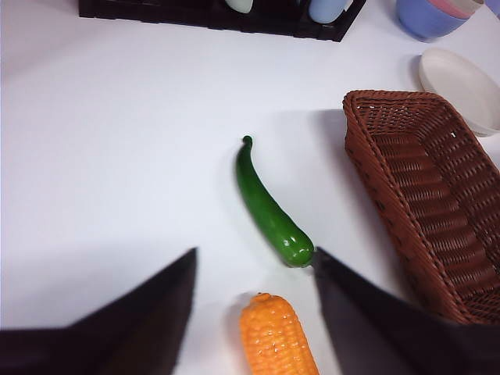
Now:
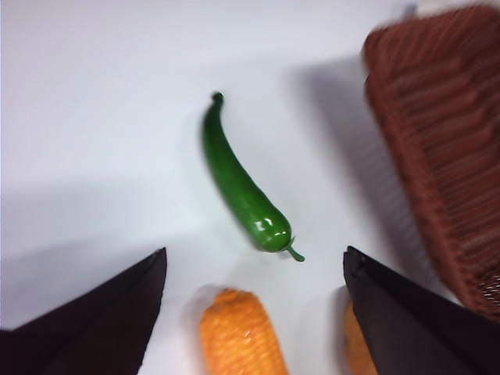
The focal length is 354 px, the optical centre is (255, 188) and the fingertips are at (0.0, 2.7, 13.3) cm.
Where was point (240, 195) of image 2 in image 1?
[268, 218]
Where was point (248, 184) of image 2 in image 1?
[275, 209]
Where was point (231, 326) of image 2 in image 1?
[265, 319]
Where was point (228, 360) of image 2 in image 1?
[264, 347]
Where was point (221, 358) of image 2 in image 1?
[258, 346]
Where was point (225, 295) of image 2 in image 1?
[259, 296]
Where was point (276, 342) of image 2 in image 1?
[303, 336]
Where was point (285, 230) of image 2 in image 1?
[308, 246]
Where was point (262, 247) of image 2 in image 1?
[289, 262]
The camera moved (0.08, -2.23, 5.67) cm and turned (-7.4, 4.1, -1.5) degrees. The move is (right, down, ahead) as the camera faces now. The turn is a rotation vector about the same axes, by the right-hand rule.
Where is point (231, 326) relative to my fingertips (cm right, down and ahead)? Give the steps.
Match in image 1: (265, 319)
Lens distortion: small
With the camera's turn undone = (265, 319) rotated by (7.4, -4.1, 1.5) degrees = (237, 269)
Shift in y = 269 - 326 = -57 px
Pixels from centre = 269 - 188 = 81 px
Depth = (focal length * move down - pixels from centre * move ahead) / shift = (354 * (-2.23) - 81 * 5.67) / (-57) = (-789.42 - 459.27) / (-57) = -1248.69 / (-57) = 21.9 cm
Right of the camera = (x - centre x) * depth / focal length = (231 - 255) * 21.9 / 354 = -1.5 cm
Down from the camera = (y - centre y) * depth / focal length = (326 - 188) * 21.9 / 354 = 8.5 cm
From the fingertips = (right, down, depth) - fingertips = (-1.5, 8.5, 21.9) - (0.0, 2.7, 13.3) = (-1.5, 5.8, 8.6) cm
Between the fingers? no
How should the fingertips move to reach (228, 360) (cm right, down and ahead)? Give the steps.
Match in image 1: (264, 347)
Lens distortion: small
With the camera's turn undone = (264, 347) rotated by (7.4, -4.1, 1.5) degrees = (235, 295)
Shift in y = 295 - 360 = -65 px
Pixels from centre = 295 - 188 = 107 px
Depth = (focal length * move down - pixels from centre * move ahead) / shift = (354 * (-2.23) - 107 * 5.67) / (-65) = (-789.42 - 606.69) / (-65) = -1396.11 / (-65) = 21.5 cm
Right of the camera = (x - centre x) * depth / focal length = (228 - 255) * 21.5 / 354 = -1.6 cm
Down from the camera = (y - centre y) * depth / focal length = (360 - 188) * 21.5 / 354 = 10.4 cm
From the fingertips = (right, down, depth) - fingertips = (-1.6, 10.4, 21.5) - (0.0, 2.7, 13.3) = (-1.6, 7.7, 8.2) cm
Between the fingers? no
